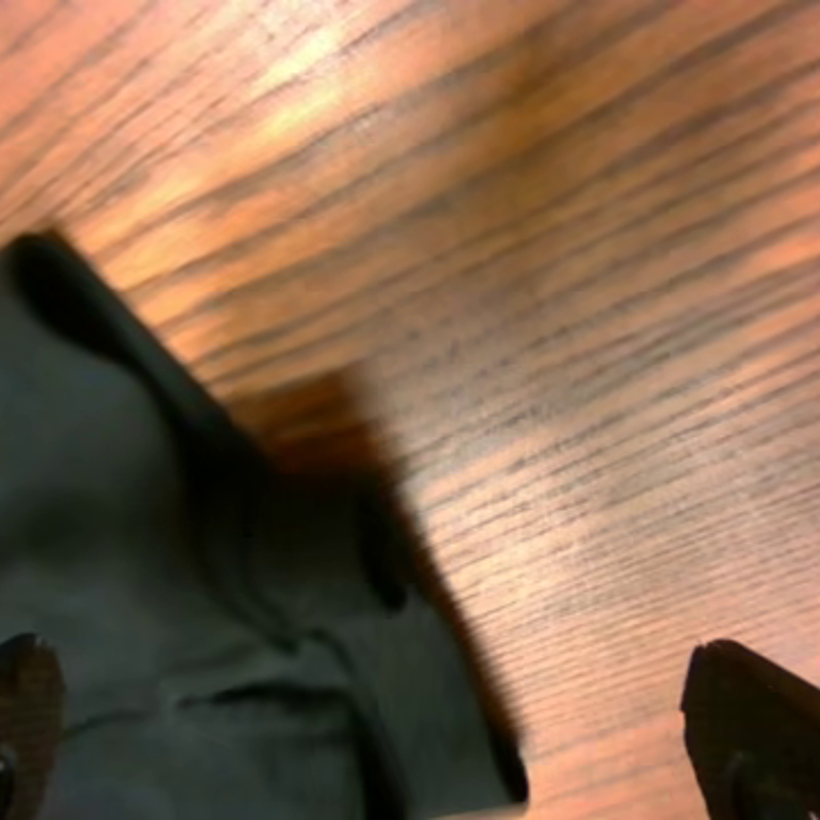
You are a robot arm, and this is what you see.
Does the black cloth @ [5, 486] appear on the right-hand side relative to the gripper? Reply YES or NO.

NO

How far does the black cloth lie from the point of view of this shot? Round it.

7 inches

